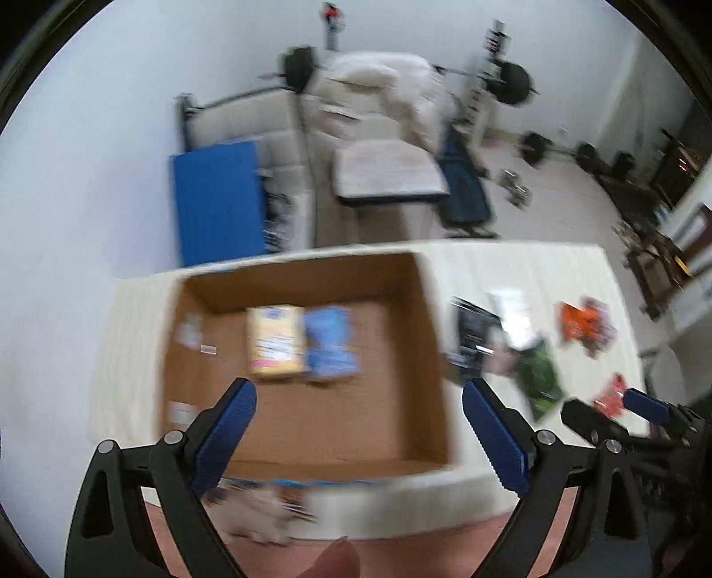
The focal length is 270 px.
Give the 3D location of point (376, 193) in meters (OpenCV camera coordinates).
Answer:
(0.074, -0.390, 0.935)

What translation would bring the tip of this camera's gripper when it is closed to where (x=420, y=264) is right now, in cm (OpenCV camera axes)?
(7.7, -7.8, 18.6)

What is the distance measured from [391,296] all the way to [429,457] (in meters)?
0.236

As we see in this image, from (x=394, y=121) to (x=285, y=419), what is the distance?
1.190m

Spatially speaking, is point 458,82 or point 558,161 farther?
point 558,161

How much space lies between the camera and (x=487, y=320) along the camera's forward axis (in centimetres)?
37.9

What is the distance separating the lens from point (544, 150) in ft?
4.850

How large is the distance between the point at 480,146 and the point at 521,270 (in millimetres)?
1856

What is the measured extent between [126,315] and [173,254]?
34.4 centimetres

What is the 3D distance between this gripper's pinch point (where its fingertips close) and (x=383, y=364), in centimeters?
24.5

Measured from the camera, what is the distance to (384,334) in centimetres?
38.5

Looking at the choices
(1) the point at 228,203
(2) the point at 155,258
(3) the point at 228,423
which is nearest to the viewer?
(3) the point at 228,423

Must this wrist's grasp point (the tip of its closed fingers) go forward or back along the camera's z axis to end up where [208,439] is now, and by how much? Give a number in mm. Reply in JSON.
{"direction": "back", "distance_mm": 59}

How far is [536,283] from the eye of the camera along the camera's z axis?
424 millimetres

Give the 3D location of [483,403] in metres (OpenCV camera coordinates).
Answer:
(0.049, 0.039, 0.091)

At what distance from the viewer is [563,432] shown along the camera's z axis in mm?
309

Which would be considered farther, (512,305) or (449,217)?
(449,217)

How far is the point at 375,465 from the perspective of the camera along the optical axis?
282mm

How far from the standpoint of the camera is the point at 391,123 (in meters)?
1.013

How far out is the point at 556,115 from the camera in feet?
4.820

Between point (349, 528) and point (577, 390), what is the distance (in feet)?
1.390

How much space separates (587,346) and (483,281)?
0.252 meters

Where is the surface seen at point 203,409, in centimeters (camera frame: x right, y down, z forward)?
(-22.6, 16.1, 33.6)

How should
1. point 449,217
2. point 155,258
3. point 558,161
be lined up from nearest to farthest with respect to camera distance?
point 155,258 < point 449,217 < point 558,161

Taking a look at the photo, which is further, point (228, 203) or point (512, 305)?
point (228, 203)

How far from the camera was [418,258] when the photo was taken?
32.3 centimetres

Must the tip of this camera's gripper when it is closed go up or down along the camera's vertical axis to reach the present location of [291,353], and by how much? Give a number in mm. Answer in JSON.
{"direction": "down", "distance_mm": 33}
